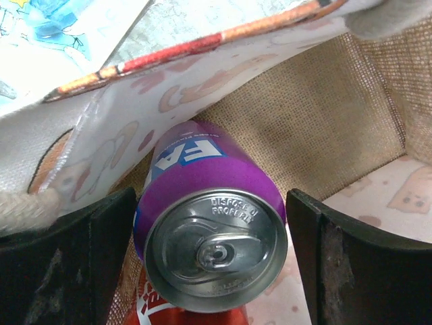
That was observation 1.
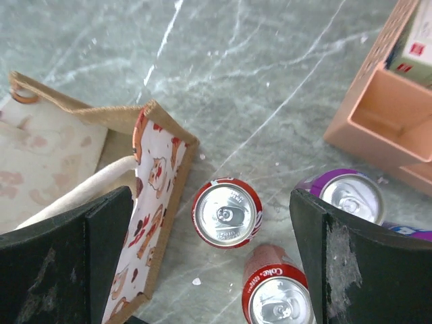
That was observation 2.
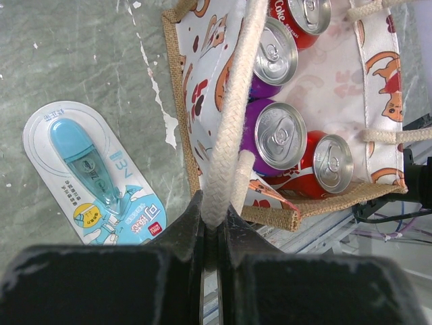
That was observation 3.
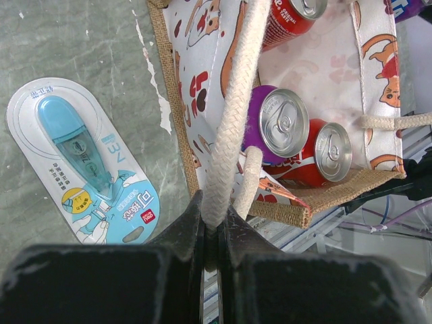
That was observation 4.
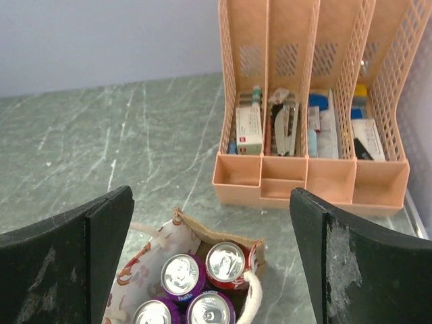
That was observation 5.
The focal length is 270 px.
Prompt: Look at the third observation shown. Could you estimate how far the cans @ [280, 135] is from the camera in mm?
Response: Approximately 209 millimeters.

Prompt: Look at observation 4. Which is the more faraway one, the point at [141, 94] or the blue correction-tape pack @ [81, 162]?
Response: The point at [141, 94] is further away.

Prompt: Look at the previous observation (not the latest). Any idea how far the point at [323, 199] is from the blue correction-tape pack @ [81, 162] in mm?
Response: It comes to 191 millimeters.

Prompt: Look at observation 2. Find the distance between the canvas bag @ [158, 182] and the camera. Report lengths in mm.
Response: Looks like 264 millimeters.

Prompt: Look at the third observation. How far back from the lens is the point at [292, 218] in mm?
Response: That's 170 millimeters.

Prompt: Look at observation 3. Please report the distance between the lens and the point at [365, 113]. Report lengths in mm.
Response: It's roughly 250 millimeters from the lens.

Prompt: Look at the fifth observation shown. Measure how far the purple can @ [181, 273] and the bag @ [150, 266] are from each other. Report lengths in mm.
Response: Roughly 53 millimeters in a straight line.

